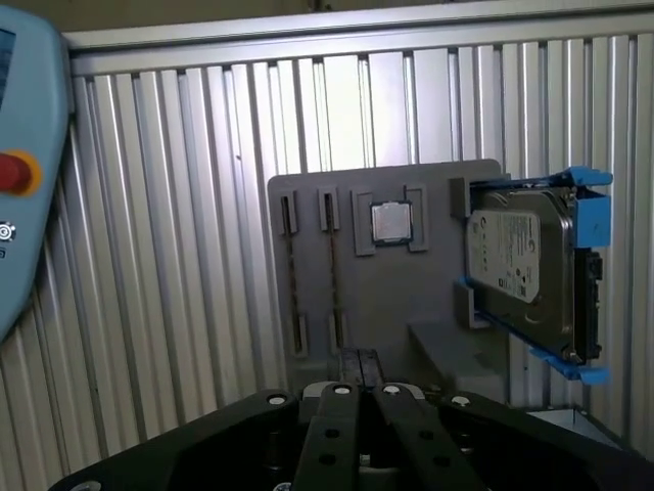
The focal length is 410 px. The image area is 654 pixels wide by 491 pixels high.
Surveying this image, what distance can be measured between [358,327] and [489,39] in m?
0.279

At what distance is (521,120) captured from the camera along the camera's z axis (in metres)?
0.358

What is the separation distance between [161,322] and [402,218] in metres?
0.240

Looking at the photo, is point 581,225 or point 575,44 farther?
point 575,44

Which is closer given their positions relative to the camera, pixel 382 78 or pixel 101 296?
pixel 382 78

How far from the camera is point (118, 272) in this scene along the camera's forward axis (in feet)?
1.221

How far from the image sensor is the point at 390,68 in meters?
0.349

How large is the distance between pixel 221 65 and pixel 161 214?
140 millimetres

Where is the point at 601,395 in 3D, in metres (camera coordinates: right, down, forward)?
(0.270, 0.143, 0.394)

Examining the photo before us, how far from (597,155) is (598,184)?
200mm

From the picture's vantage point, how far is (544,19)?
34.6 cm

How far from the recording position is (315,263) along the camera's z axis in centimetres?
36.2

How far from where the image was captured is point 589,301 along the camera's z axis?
0.721 feet

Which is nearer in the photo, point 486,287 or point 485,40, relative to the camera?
point 486,287

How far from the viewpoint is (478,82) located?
353mm

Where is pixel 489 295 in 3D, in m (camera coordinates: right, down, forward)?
(0.127, 0.035, 0.317)

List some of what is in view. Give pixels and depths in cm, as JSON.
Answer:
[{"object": "hard drive", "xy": [521, 270], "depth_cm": 26.6}, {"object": "processor chip", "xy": [388, 221], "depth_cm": 34.7}, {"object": "gray tray", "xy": [429, 297], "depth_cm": 36.8}]

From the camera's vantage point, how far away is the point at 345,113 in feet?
1.160
